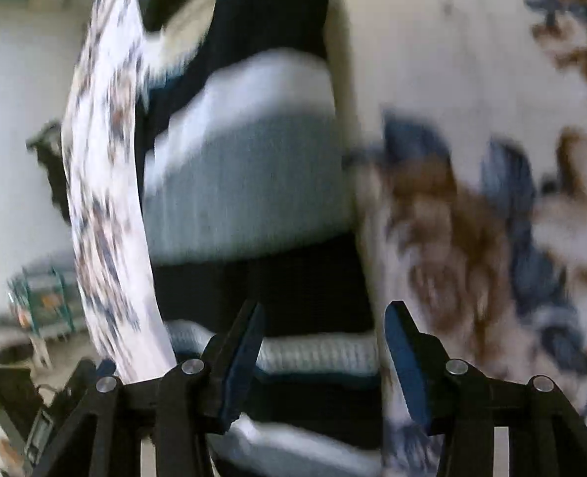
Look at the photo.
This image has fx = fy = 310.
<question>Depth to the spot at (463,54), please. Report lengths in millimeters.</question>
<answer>108</answer>
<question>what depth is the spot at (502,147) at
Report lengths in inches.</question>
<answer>4.2</answer>
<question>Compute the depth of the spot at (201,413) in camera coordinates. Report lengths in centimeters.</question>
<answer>6.3</answer>
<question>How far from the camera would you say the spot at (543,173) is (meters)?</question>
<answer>0.095</answer>
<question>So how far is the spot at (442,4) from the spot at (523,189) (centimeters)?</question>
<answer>10.3</answer>
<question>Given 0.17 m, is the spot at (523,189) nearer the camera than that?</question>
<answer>Yep</answer>
